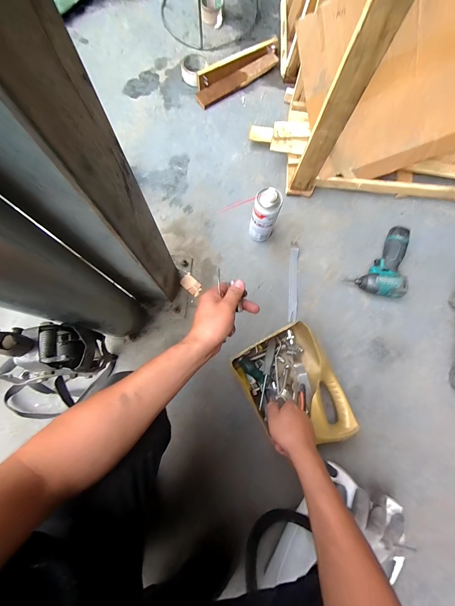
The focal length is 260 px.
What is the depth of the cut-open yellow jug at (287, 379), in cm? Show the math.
Edges: (277, 331), (336, 442)
Physical span ≈ 30.5 cm
Apparent span = √((336 − 277)² + (442 − 331)²) = 126 px
Distance from the camera = focal length × physical span ÷ apparent span = 260 × 30.5 ÷ 126 = 62.9 cm
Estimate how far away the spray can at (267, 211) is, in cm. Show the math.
Edges: (273, 187), (254, 240)
Physical span ≈ 14.7 cm
Apparent span = √((273 − 254)² + (240 − 187)²) = 56 px
Distance from the camera = focal length × physical span ÷ apparent span = 260 × 14.7 ÷ 56 = 68.2 cm
